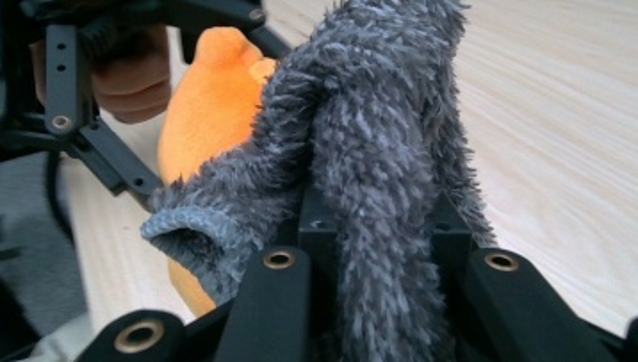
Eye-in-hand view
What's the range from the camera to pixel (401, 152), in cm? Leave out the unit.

7.4

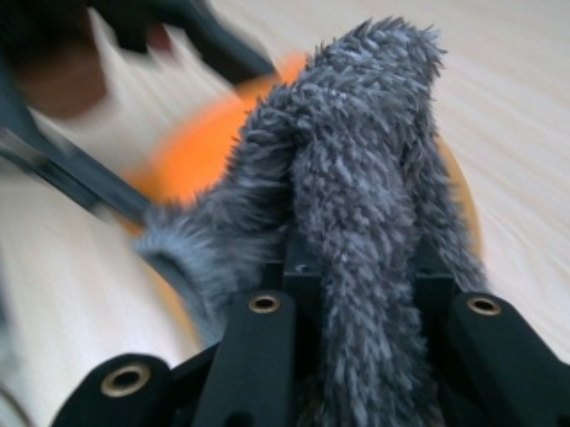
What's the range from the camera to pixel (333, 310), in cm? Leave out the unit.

7.1

